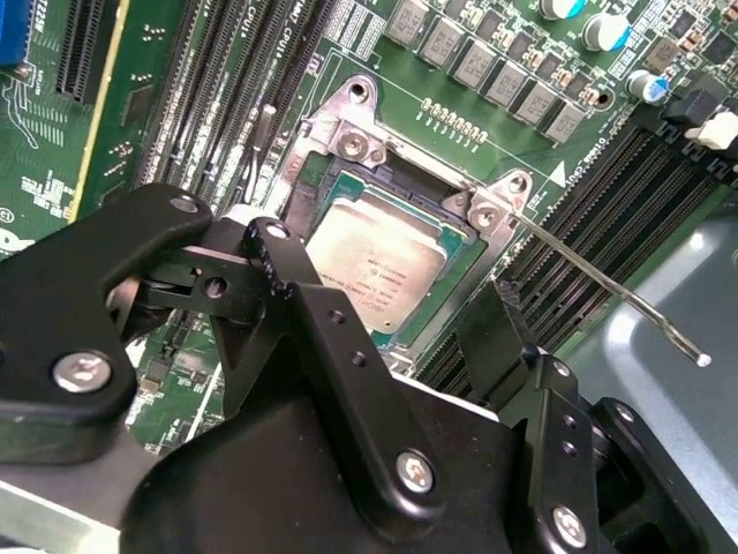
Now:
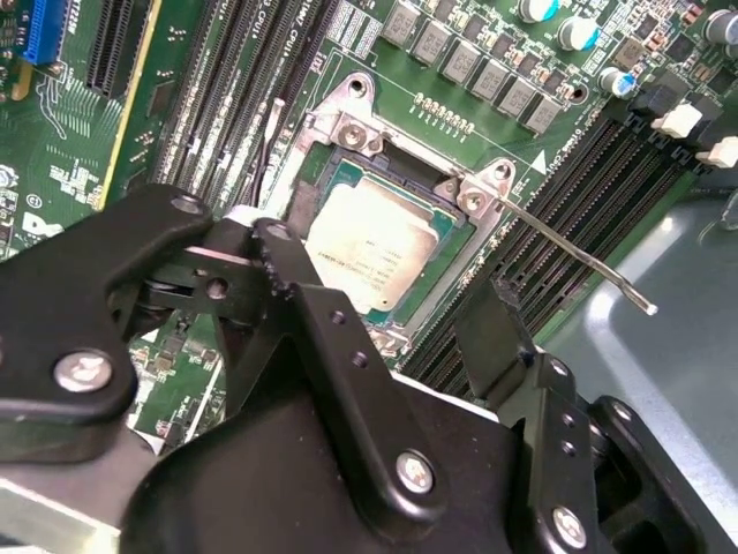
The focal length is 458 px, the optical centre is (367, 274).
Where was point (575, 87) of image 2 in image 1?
[601, 91]
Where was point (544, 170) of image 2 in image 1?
[564, 182]
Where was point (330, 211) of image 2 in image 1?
[328, 227]
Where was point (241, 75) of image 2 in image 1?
[229, 78]
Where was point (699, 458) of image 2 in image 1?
out of view
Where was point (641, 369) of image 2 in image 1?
[669, 402]
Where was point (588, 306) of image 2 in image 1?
[607, 327]
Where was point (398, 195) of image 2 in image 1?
[403, 210]
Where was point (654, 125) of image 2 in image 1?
[689, 134]
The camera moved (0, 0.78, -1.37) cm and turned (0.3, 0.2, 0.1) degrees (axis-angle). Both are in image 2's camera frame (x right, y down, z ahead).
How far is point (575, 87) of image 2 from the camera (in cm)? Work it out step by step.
In image 1: (601, 91)
Lens distortion: small
With the camera's turn undone = (601, 91) rotated by (-0.3, -0.2, -0.1) degrees = (598, 94)
Parallax in x = 598 - 575 = 23 px
Pixels from centre = 598 - 367 = 231 px
Depth = (focal length · move right - pixels from centre · move ahead) / parallax = (458 · 0 - 231 · (-1.37)) / 23 = (0 - (-316.47)) / 23 = 316.47 / 23 = 13.8 cm
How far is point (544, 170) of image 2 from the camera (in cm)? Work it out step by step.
In image 1: (564, 182)
Lens distortion: small
With the camera's turn undone = (564, 182) rotated by (-0.3, -0.2, -0.1) degrees = (562, 184)
Parallax in x = 562 - 544 = 18 px
Pixels from centre = 562 - 367 = 195 px
Depth = (focal length · move right - pixels from centre · move ahead) / parallax = (458 · 0 - 195 · (-1.37)) / 18 = (0 - (-267.15)) / 18 = 267.15 / 18 = 14.8 cm
